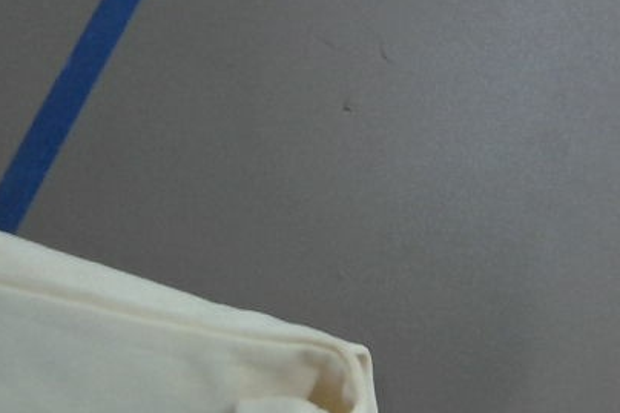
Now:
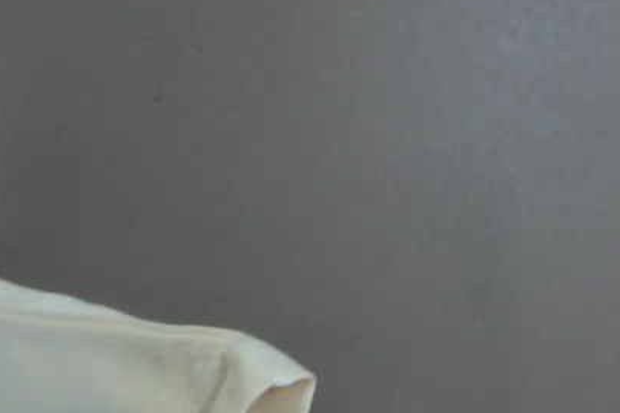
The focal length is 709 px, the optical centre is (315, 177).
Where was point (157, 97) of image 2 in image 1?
[346, 109]
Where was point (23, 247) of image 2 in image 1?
[214, 264]
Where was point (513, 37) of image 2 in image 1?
out of view
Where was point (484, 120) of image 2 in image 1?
out of view
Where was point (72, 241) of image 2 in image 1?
[264, 259]
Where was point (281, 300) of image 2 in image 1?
[480, 328]
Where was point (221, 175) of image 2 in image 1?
[414, 193]
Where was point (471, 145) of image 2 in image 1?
out of view
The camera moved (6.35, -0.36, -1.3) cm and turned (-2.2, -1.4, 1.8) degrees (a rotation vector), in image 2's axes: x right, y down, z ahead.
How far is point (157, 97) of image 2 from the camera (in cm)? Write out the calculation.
Same point in image 1: (346, 109)
Lens distortion: small
Without the rotation = (346, 109) rotated by (2.2, 1.4, -1.8) degrees = (361, 80)
Shift in x = 361 - 157 = 204 px
Pixels from centre = 361 - 315 = 46 px
Depth = (focal length * move right - pixels from centre * move ahead) / shift = (709 * 6.35 - 46 * (-1.3)) / 204 = (4502.15 - (-59.8)) / 204 = 4561.95 / 204 = 22.4 cm
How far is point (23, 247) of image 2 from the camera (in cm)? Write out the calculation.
Same point in image 1: (214, 264)
Lens distortion: small
Without the rotation = (214, 264) rotated by (2.2, 1.4, -1.8) degrees = (234, 239)
Shift in x = 234 - 23 = 211 px
Pixels from centre = 234 - 315 = -81 px
Depth = (focal length * move right - pixels from centre * move ahead) / shift = (709 * 6.35 - (-81) * (-1.3)) / 211 = (4502.15 - 105.3) / 211 = 4396.85 / 211 = 20.8 cm
